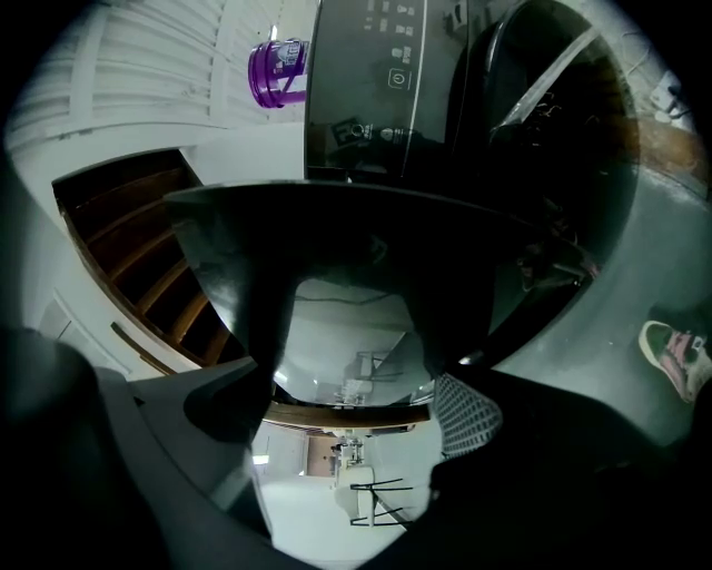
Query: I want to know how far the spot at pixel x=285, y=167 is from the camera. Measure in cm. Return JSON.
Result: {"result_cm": 132.4}
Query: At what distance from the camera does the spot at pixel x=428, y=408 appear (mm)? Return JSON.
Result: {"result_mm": 1234}
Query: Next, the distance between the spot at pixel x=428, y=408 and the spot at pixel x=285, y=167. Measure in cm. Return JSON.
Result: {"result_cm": 256.5}
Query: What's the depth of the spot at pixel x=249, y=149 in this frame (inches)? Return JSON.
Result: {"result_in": 46.8}
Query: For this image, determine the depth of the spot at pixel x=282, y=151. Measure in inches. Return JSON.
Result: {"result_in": 49.4}
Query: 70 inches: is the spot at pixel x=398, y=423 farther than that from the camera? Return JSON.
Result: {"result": false}
